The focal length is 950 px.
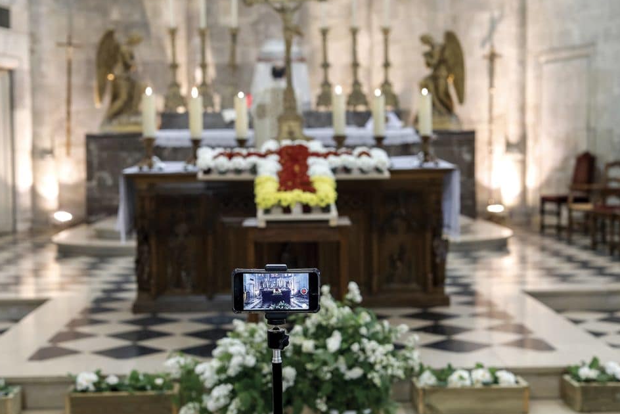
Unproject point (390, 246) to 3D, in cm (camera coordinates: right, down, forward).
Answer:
(58, 29, 690)

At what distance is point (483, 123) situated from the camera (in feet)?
47.1

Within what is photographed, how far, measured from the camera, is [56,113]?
13.8 meters

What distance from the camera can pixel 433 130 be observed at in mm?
13248

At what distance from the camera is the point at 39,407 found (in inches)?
195

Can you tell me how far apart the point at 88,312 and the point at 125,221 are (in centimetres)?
71

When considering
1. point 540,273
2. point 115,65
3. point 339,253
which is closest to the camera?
point 339,253

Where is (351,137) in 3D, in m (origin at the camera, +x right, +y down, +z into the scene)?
(0.44, -0.74, 10.12)

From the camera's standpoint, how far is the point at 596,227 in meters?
10.6

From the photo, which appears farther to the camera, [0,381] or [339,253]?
[339,253]

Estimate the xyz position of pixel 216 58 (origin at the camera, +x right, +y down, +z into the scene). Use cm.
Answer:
(-147, -232, 1493)

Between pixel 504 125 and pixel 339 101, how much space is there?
7.75 meters

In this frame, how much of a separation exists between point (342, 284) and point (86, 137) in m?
8.21

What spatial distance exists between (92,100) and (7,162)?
167cm

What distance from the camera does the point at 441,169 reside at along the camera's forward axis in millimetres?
6777

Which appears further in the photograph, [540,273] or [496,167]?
[496,167]

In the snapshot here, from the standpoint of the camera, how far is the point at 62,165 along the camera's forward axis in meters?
13.9

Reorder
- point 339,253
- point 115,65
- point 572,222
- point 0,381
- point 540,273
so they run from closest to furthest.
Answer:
point 0,381, point 339,253, point 540,273, point 572,222, point 115,65

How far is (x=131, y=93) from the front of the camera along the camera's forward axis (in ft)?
44.2

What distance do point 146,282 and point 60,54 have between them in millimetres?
7863

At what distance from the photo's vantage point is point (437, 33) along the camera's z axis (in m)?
14.5

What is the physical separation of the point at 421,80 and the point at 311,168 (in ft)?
27.7

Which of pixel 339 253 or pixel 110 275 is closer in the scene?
pixel 339 253
